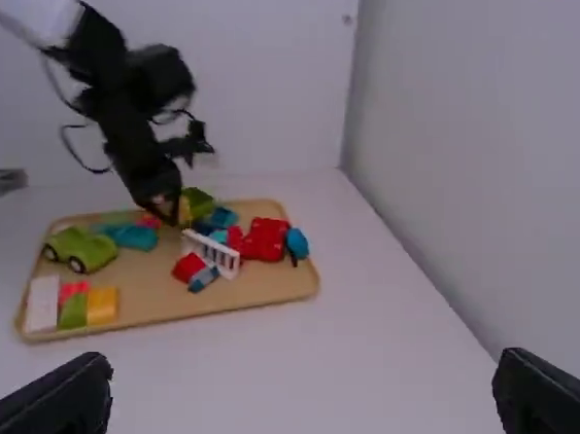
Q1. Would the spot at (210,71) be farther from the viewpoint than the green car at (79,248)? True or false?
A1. True

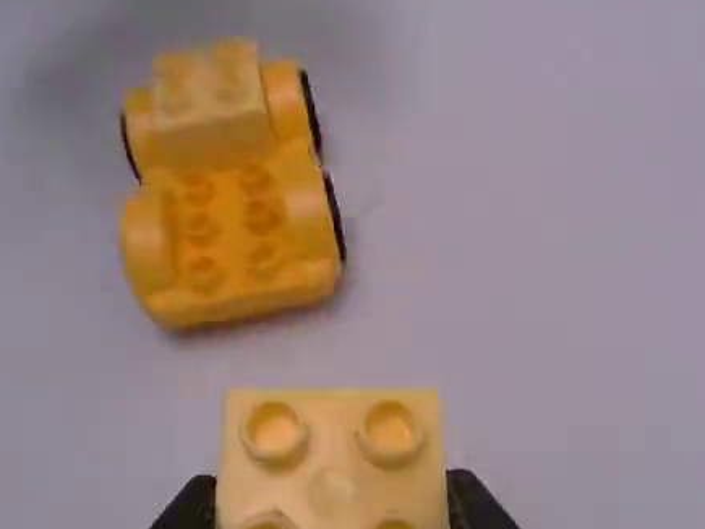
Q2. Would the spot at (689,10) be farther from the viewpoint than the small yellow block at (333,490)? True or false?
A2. True

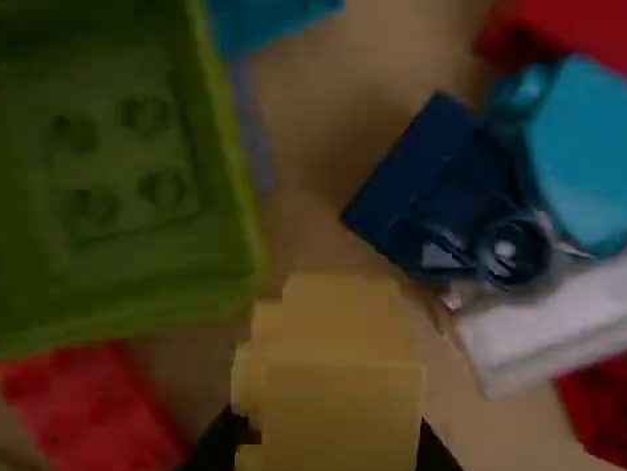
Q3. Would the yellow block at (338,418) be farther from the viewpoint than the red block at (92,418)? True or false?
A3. False

